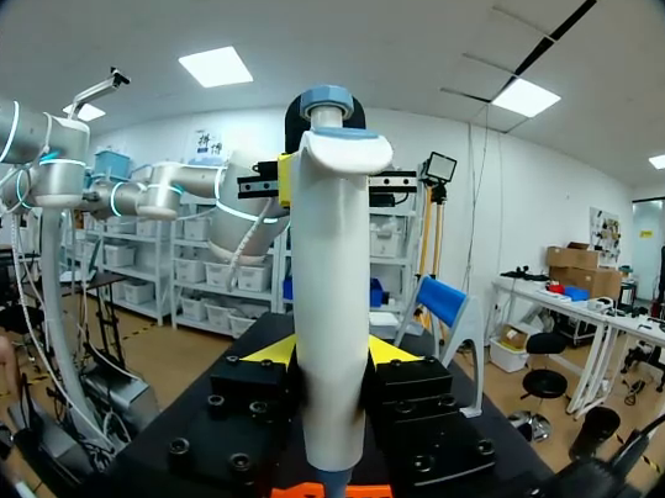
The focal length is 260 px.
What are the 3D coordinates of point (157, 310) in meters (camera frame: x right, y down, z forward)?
(-1.949, 0.691, 2.368)

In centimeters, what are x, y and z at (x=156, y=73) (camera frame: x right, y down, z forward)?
(-179.2, -176.1, 171.5)

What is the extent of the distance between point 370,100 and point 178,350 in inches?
125.31

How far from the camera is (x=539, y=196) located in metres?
2.606

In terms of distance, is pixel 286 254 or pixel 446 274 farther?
pixel 446 274

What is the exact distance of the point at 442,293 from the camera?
528 mm

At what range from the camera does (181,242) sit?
2.268m

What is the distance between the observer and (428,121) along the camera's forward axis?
2.644 meters

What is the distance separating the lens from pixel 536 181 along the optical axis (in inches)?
102.45

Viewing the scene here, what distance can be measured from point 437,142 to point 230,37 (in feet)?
7.901

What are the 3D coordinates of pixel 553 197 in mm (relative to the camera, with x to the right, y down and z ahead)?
(3060, -686, 2586)

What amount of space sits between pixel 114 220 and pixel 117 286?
84.3cm

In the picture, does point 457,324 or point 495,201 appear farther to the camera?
point 495,201

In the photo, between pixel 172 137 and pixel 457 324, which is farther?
pixel 172 137

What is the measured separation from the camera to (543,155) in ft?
8.444

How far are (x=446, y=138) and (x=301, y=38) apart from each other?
195.8 cm

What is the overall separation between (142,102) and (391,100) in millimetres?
3081

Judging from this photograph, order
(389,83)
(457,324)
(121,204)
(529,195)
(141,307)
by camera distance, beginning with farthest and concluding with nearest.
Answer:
(529,195) > (141,307) > (389,83) > (121,204) > (457,324)

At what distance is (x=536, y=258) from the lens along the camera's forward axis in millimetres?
2637

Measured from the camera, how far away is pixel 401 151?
2.675 m

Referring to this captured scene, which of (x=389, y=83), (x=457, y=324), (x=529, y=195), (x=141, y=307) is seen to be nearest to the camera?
(x=457, y=324)

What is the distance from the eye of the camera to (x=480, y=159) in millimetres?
2633

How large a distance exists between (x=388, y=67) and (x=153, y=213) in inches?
85.56
